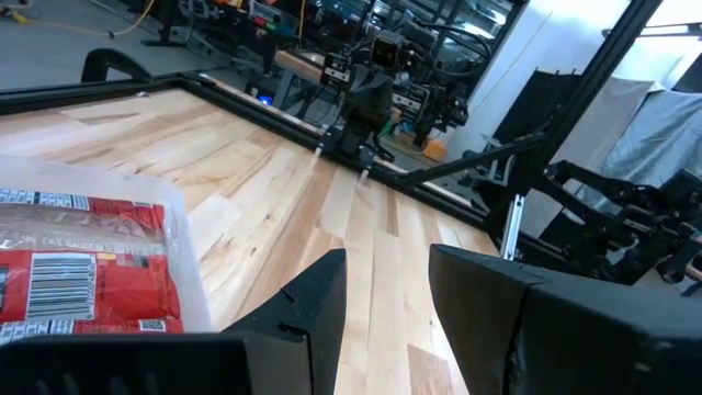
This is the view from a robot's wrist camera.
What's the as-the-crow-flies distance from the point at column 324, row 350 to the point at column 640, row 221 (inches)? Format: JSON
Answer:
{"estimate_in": 41.1}
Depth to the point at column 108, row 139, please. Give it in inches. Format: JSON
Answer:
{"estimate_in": 17.6}
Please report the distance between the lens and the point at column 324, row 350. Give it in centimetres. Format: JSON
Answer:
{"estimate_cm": 7.2}
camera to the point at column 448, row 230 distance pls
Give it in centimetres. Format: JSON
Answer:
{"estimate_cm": 69.6}
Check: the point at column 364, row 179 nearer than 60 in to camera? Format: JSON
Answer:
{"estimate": true}
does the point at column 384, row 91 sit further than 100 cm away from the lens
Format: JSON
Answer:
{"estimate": false}
